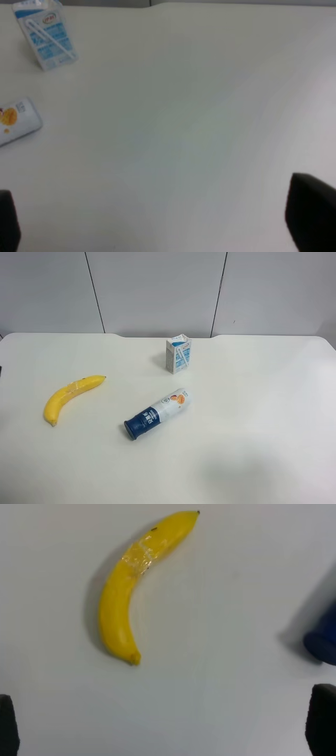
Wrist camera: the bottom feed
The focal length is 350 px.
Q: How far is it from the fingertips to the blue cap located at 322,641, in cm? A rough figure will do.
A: 28cm
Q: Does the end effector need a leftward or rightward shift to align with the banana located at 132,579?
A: left
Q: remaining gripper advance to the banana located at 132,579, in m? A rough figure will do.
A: 0.25m
